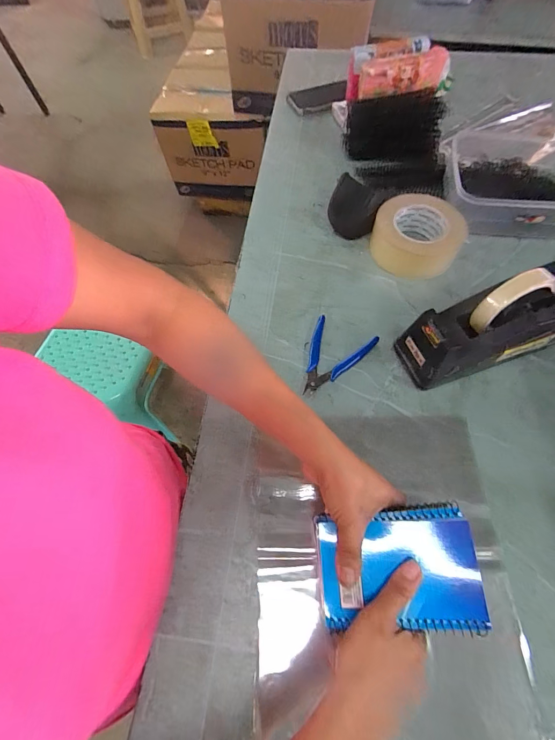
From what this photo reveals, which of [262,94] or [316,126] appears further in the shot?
[262,94]

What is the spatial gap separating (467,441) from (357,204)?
413 millimetres

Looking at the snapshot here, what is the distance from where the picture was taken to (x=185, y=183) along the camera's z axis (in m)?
1.682

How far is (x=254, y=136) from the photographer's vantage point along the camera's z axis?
1.435m

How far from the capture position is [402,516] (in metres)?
0.311

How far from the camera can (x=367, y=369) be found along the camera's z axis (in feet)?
1.499

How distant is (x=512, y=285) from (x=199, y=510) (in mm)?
426

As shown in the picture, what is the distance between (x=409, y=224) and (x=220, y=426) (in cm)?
44.4

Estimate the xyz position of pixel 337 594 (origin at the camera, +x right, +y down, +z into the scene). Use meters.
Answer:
(0.053, 0.195, 0.296)

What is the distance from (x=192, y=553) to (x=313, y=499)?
0.142 meters

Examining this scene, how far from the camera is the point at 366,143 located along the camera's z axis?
66.5 cm

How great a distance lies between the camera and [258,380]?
299 mm

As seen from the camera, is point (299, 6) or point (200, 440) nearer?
point (200, 440)

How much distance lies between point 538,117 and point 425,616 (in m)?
1.014

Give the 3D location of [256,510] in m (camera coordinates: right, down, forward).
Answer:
(-0.024, 0.158, 0.383)

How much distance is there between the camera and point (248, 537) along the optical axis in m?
0.370

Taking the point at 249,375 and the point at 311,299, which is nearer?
the point at 249,375

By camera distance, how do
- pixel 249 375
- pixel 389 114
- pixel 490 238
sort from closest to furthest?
1. pixel 249 375
2. pixel 490 238
3. pixel 389 114

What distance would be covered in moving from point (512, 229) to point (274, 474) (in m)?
0.557

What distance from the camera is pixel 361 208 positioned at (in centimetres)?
57.0

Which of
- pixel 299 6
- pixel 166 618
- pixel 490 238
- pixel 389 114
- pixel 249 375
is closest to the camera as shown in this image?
pixel 249 375

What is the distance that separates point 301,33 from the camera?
1.166m

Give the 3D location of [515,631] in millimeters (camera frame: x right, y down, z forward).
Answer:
(230, 253, 329)
